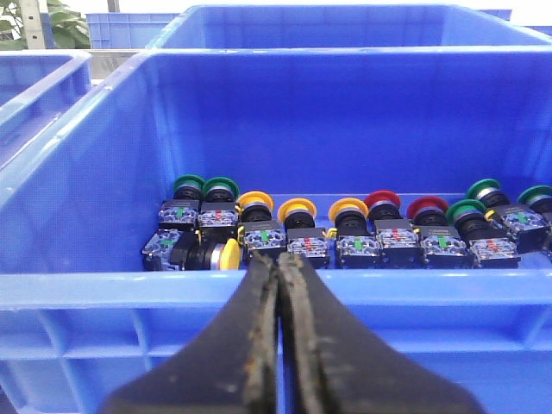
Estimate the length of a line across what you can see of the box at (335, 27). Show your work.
Real size ≈ 42.3 cm
Opposite edges: (166, 27), (515, 27)
Apparent size = 515 − 166 = 349 px
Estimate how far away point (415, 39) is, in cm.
71.3
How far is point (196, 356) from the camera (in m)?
0.071
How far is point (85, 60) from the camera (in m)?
0.379
